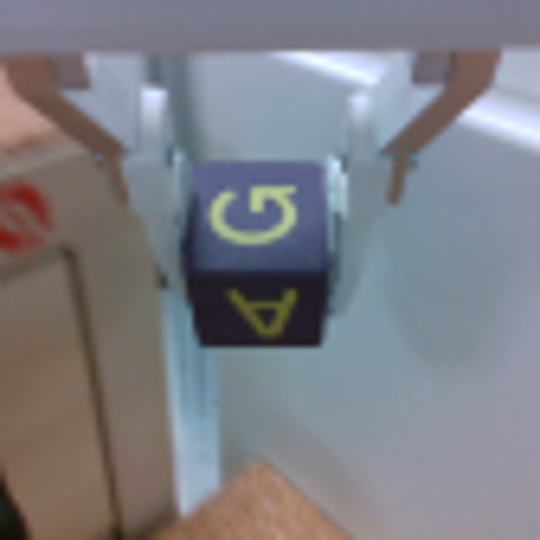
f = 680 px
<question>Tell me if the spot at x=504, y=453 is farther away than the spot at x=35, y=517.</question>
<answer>no</answer>
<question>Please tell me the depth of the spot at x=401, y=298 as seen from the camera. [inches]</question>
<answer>approx. 10.5 inches</answer>
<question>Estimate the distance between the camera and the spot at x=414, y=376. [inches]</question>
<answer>approx. 11.0 inches</answer>
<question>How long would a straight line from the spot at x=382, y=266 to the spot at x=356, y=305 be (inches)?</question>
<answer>approx. 1.1 inches</answer>
